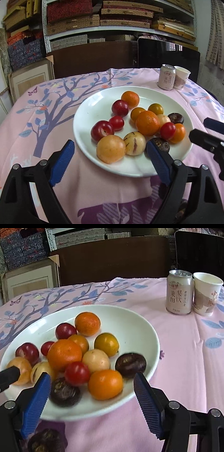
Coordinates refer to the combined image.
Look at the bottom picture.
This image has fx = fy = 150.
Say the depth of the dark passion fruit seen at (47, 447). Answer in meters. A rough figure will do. Estimated at 0.12 m.
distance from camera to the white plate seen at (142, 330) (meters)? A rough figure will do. 0.25 m, roughly.
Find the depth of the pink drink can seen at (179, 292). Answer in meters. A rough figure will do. Looks like 0.28 m.
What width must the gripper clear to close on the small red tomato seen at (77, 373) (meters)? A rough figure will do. About 0.03 m.
